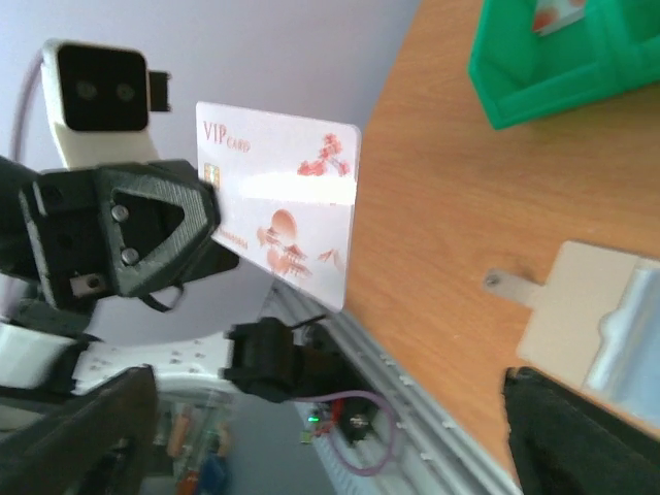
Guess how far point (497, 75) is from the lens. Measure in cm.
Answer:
Depth: 39.2 cm.
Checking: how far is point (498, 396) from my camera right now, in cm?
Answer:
Depth: 34.2 cm.
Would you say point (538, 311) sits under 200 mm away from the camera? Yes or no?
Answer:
No
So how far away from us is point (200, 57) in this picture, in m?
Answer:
About 0.645 m.
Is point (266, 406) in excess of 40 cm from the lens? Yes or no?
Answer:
Yes
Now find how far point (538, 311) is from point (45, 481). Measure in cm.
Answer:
About 34.6 cm apart.
